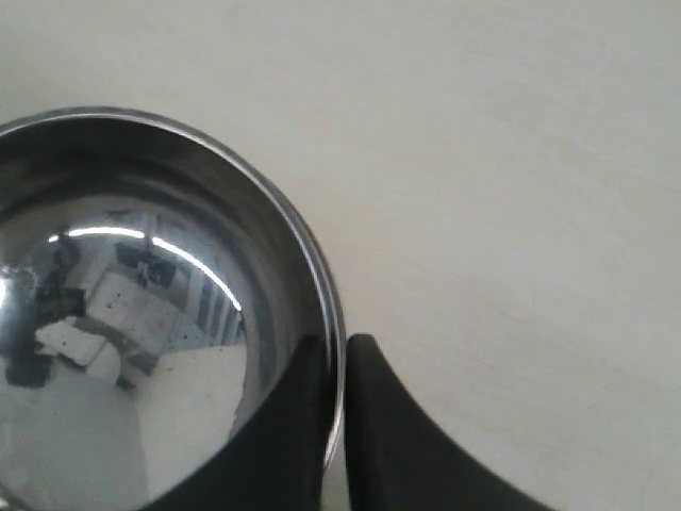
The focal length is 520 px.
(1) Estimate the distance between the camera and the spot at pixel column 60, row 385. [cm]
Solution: 15.6
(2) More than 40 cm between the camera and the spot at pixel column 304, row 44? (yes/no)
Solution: No
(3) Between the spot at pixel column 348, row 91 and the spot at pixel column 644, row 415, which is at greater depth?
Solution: spot at pixel column 348, row 91
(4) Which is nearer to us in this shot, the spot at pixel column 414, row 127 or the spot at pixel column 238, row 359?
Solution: spot at pixel column 238, row 359
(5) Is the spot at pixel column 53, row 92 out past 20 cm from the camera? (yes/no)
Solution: Yes
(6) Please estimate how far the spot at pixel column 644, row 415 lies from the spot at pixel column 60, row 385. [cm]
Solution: 19.5
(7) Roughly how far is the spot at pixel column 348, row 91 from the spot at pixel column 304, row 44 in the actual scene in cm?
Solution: 2.9
